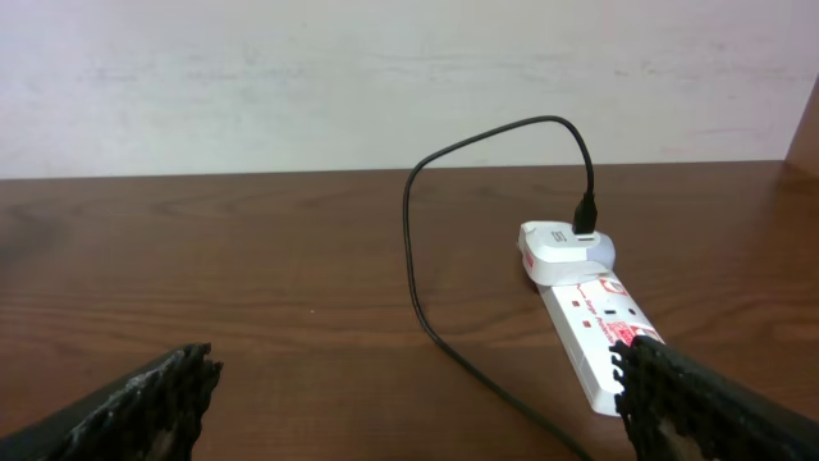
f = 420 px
Prompt: How far must I push the gripper forward so the fingertips line up with the black plug? (in centimeters) Leave out the unit.
Response: 24.0

Prompt: do i go right to grab the black plug? Yes or no?
Response: Yes.

